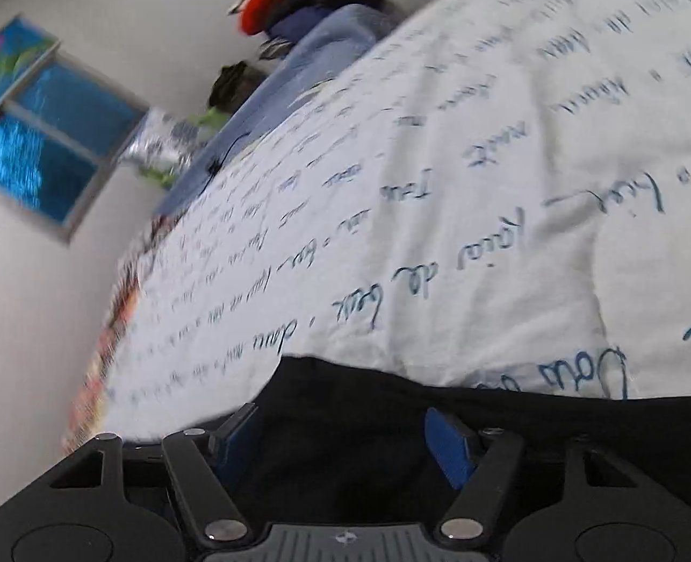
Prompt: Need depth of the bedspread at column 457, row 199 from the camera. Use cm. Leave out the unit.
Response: 20.5

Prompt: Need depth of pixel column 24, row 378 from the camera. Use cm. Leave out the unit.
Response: 163.7

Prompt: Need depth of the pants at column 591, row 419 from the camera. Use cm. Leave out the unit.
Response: 9.6

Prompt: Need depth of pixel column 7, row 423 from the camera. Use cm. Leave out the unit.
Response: 149.5

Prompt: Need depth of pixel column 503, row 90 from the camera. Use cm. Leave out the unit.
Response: 22.2

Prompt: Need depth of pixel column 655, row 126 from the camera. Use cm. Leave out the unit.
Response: 12.8

